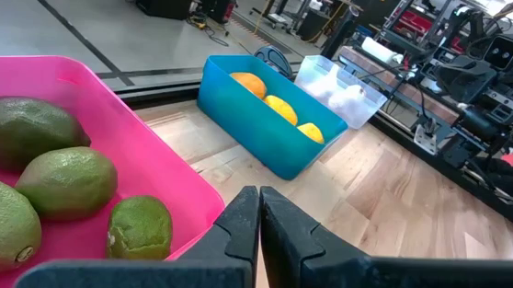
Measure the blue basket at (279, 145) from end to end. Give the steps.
Real span ~ 17.5 cm
Edge pixels: (207, 59), (318, 155)
Span in the image = sqrt((318 - 207)**2 + (155 - 59)**2) = 147 px
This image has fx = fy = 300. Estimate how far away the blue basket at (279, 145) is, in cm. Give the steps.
Distance = focal length * real span / span in the image = 300 * 17.5 / 147 = 35.7 cm
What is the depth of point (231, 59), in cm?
42.0
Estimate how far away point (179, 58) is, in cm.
278.9
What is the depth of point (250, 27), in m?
4.878
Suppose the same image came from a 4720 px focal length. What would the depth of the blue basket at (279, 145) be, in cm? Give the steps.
Distance = focal length * real span / span in the image = 4720 * 17.5 / 147 = 561.9 cm
